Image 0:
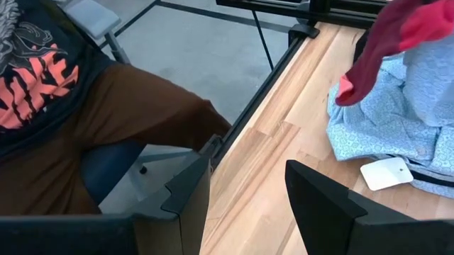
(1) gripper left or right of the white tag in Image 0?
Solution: Left
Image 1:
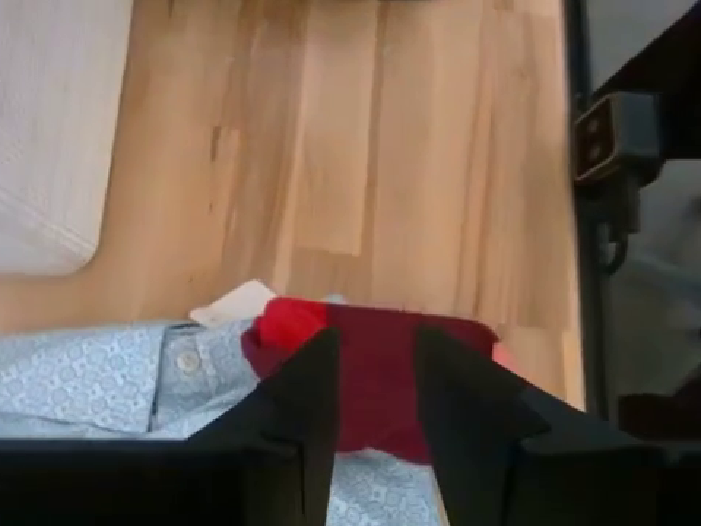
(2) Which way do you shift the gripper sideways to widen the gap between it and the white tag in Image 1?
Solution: Right
